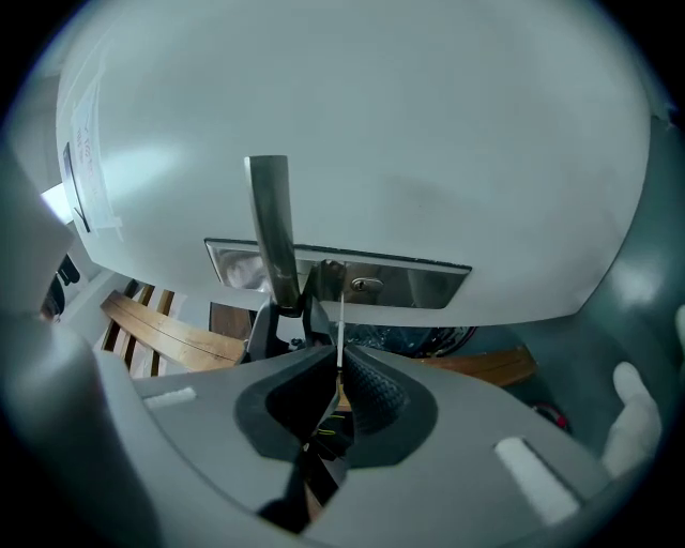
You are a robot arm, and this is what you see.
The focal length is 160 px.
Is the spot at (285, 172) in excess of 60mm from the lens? yes
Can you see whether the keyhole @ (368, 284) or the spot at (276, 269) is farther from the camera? the keyhole @ (368, 284)
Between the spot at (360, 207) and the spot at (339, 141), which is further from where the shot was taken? the spot at (360, 207)
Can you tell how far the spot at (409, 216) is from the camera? around 130mm
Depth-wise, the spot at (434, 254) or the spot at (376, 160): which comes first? the spot at (376, 160)
